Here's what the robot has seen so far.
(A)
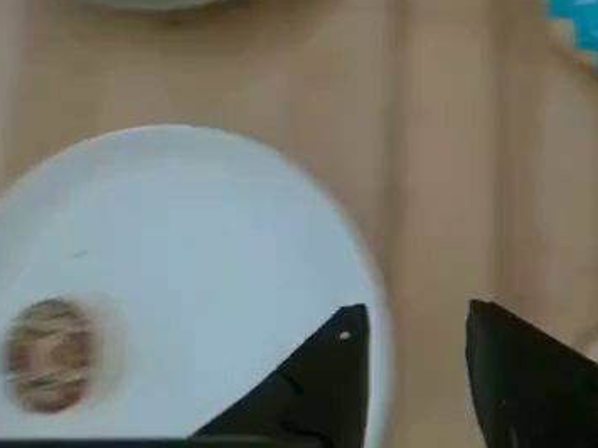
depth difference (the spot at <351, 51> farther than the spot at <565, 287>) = 3.4 centimetres
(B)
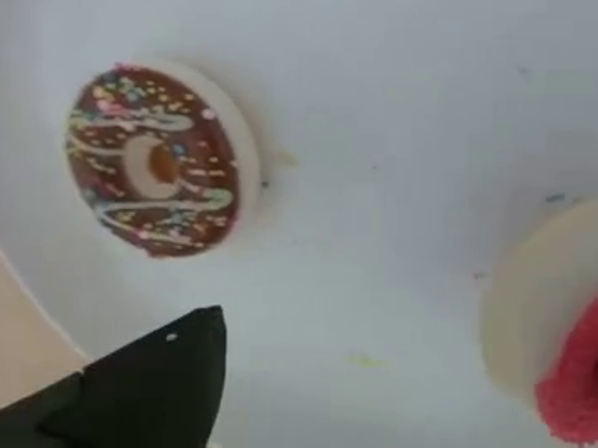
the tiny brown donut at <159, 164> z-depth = 13.2 centimetres
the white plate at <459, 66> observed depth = 11.5 centimetres
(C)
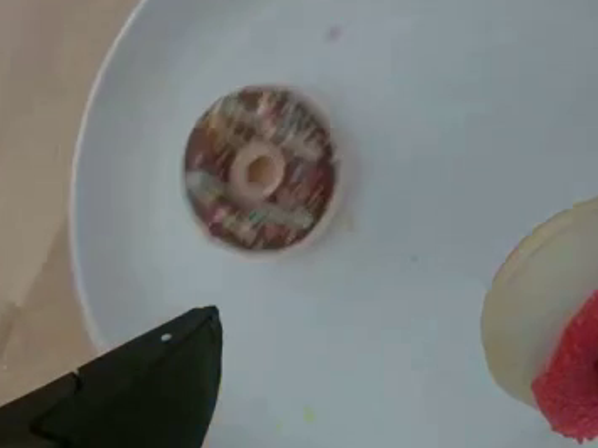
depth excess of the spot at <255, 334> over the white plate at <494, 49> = 2.5 centimetres
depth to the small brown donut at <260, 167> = 15.7 centimetres
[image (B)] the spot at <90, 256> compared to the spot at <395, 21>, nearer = the spot at <395, 21>
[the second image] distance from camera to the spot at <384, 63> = 12.0 centimetres
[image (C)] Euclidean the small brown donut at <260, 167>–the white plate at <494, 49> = 7.5 centimetres
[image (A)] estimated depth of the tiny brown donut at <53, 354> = 24.4 centimetres
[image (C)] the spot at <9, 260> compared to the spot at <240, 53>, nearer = the spot at <240, 53>
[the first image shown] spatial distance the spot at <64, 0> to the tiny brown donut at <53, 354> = 17.7 centimetres
